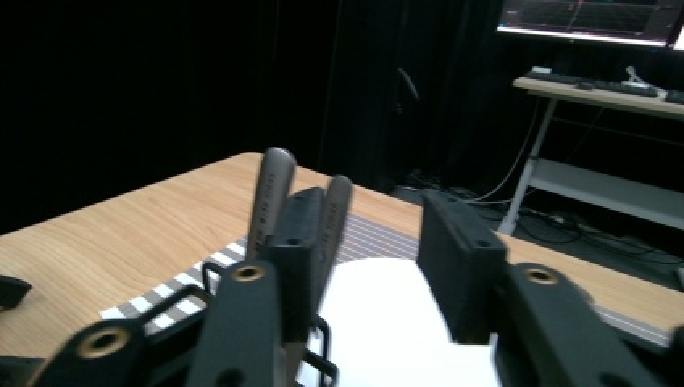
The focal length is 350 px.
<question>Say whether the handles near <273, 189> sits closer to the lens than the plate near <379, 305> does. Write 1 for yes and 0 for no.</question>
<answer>1</answer>
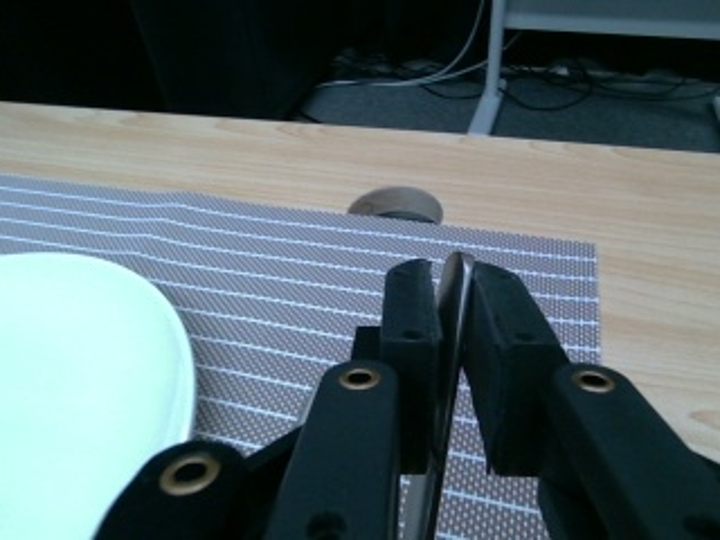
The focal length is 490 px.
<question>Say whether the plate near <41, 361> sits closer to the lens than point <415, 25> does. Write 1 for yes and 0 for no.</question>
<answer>1</answer>
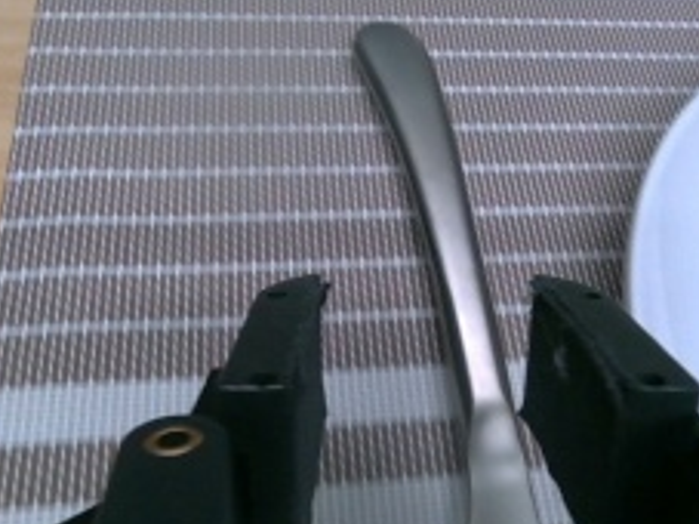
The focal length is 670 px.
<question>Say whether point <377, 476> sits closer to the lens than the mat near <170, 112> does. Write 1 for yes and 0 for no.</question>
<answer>1</answer>
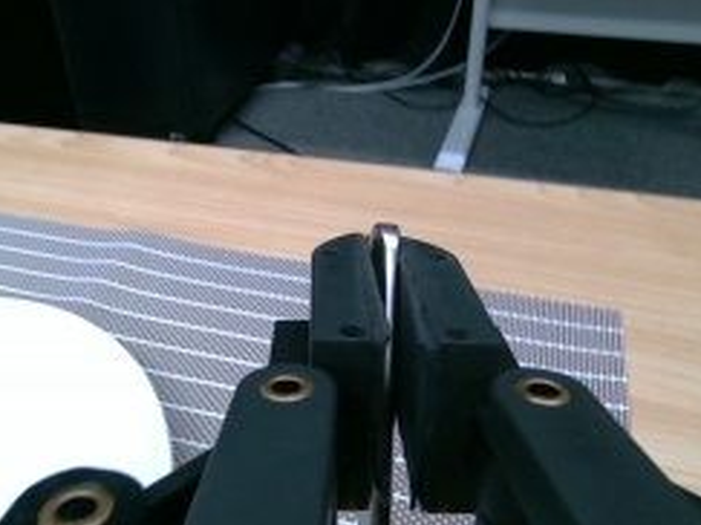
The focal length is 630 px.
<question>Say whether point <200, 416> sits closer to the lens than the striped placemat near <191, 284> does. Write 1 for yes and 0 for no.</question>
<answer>1</answer>
